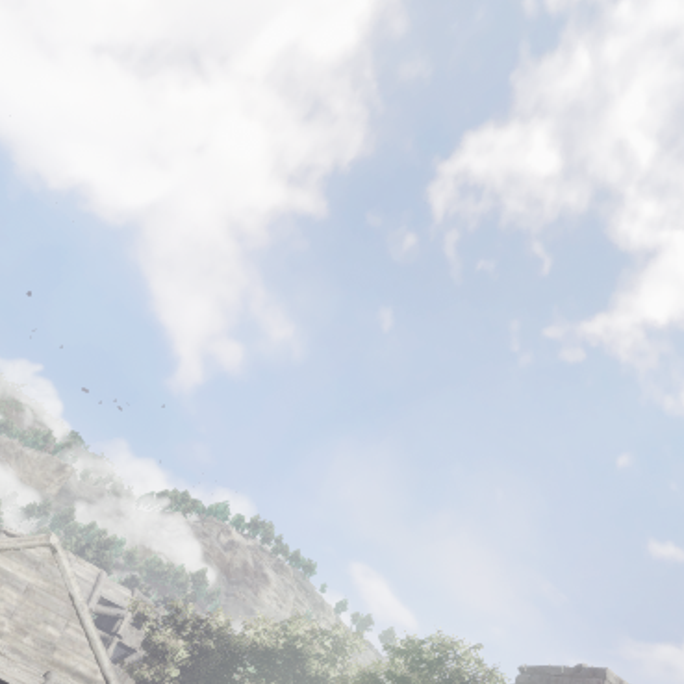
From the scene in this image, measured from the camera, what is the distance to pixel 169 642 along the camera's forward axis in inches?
994

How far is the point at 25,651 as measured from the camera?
15560 mm

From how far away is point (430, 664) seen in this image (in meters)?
17.5

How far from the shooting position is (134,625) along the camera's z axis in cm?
3995

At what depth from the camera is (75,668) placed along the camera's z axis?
1588cm

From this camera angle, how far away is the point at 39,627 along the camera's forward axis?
628 inches

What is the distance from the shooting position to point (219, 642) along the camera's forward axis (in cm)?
2873
